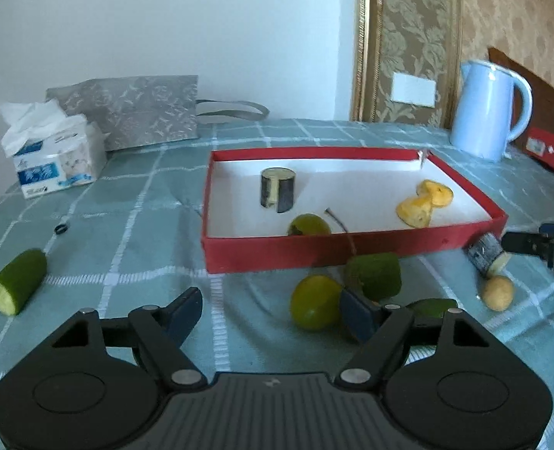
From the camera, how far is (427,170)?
39.3cm

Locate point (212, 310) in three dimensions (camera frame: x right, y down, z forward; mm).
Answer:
(-43, 58, 186)

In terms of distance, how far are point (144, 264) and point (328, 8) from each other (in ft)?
2.717

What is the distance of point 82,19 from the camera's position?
0.499 metres

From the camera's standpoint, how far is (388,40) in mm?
651

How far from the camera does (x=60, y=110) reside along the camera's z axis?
0.968ft

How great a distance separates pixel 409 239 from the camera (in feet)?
0.735

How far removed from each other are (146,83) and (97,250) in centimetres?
33.0

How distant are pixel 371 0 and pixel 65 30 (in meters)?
0.853

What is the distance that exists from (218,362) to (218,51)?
2.490 feet

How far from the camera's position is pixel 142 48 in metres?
0.604

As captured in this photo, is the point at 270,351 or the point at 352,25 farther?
the point at 352,25

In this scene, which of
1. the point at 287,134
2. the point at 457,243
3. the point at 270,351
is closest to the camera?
the point at 270,351

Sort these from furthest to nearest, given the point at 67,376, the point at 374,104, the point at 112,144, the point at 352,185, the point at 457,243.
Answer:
the point at 374,104, the point at 112,144, the point at 352,185, the point at 457,243, the point at 67,376

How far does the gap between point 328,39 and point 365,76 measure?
0.525ft

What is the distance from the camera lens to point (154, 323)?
8.6 centimetres

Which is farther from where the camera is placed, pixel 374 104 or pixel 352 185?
pixel 374 104

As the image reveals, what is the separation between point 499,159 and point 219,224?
683 mm

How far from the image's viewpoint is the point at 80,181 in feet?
1.108

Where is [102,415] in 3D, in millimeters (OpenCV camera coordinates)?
(-35, 39, 41)

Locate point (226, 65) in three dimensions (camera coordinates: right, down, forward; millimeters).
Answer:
(-135, -432, 690)

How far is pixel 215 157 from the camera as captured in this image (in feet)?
1.158
